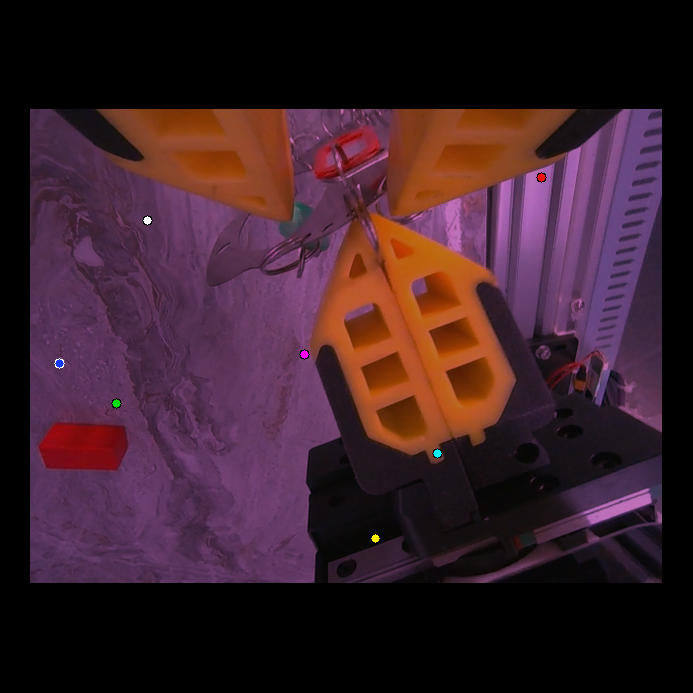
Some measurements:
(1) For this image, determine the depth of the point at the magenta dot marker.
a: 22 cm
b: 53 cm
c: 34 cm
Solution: c
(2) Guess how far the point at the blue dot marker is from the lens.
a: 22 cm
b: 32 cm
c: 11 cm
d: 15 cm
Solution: b
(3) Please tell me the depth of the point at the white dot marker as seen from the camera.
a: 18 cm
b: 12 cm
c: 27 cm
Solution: c
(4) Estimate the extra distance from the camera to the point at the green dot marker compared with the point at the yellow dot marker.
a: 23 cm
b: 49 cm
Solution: a
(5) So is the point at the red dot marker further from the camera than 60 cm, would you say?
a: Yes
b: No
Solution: b
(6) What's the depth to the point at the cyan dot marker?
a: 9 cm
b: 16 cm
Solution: a
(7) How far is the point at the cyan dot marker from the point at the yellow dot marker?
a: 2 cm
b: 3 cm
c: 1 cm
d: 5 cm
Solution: d
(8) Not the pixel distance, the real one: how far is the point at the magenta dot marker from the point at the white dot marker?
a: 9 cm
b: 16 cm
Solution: b
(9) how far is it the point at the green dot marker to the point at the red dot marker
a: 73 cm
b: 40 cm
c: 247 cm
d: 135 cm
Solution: b
